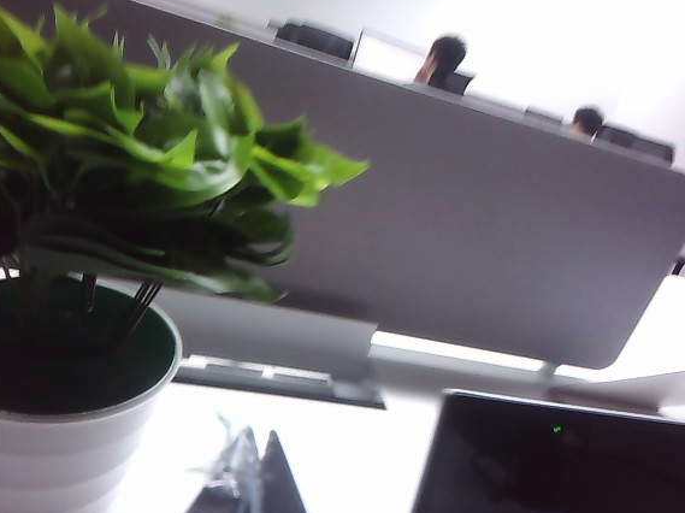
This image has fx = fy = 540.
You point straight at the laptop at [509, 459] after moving 0.106 m right and 0.148 m down.
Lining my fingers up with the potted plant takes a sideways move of 0.097 m left.
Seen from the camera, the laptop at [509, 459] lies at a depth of 0.269 m.
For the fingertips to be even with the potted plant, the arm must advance 0.162 m.
